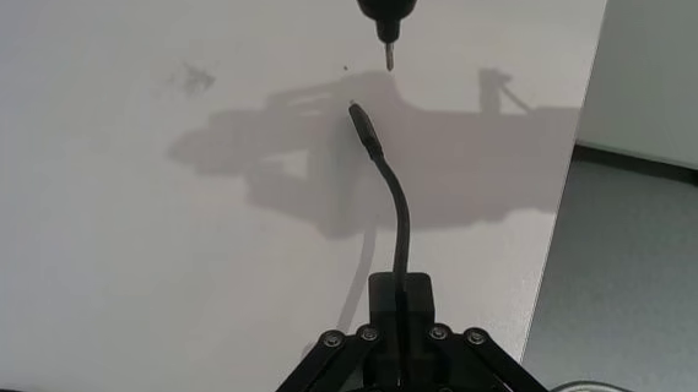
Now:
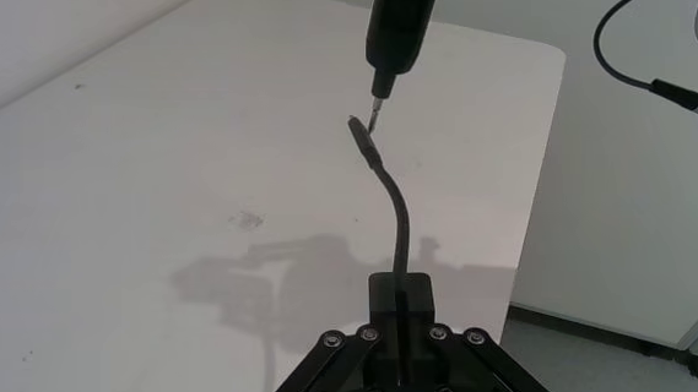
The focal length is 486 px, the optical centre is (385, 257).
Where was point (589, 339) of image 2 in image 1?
[635, 173]
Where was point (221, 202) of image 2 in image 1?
[158, 56]
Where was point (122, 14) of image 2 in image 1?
out of view
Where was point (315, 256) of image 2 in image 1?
[294, 128]
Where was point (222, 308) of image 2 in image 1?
[172, 216]
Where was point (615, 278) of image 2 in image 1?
[676, 102]
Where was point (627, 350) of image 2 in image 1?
[678, 183]
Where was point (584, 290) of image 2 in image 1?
[636, 118]
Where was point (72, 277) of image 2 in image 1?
out of view
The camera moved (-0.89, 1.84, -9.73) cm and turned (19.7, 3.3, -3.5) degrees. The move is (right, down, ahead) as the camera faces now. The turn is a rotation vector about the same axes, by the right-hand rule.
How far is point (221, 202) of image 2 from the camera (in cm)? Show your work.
In image 1: (158, 56)
Lens distortion: small
With the camera's turn undone = (158, 56) rotated by (-19.7, -3.3, 3.5) degrees = (150, 217)
Parallax in x = 150 - 221 = -71 px
Pixels from centre = 150 - 385 = -235 px
Depth = (focal length · move right - pixels from centre · move ahead) / parallax = (486 · (-0.89) - (-235) · (-9.73)) / (-71) = (-432.54 - 2286.55) / (-71) = -2719.09 / (-71) = 38.3 cm
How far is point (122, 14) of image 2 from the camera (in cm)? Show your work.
In image 1: out of view, so can't triangulate
Depth by eye ≈ 54.7 cm
